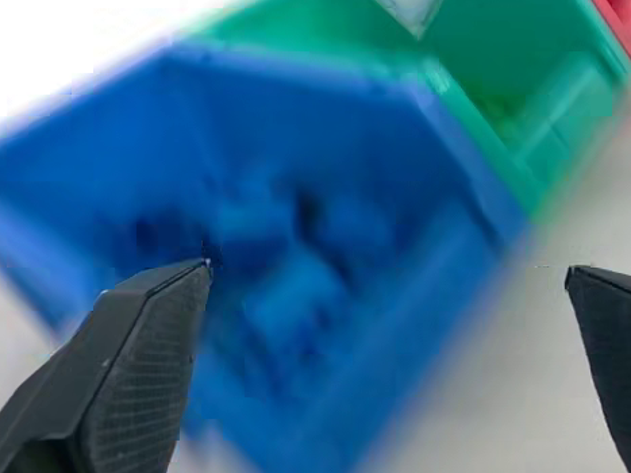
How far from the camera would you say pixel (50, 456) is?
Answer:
2.2 in
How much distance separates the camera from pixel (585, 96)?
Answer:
8.4 in
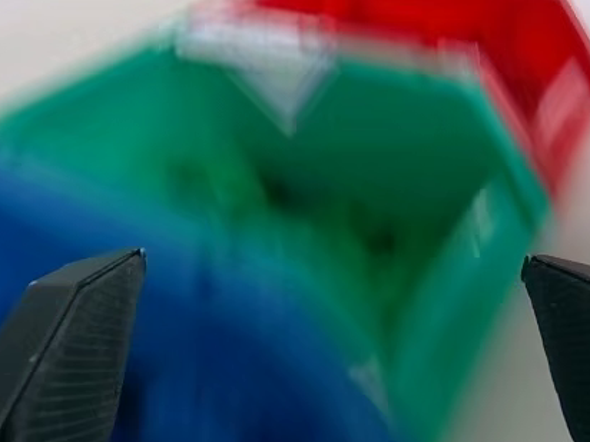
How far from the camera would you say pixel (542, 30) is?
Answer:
11.9 in
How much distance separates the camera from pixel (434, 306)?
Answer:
6.4 in
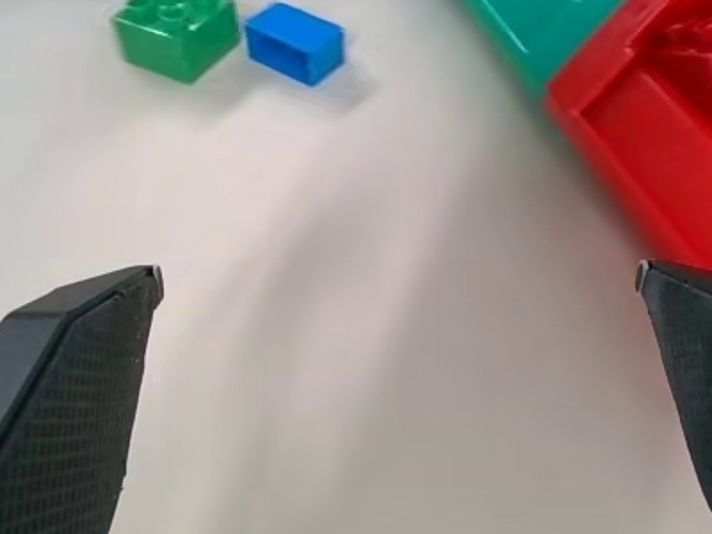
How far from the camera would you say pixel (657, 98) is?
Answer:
7.1 in
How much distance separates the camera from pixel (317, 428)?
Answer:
6.8 in
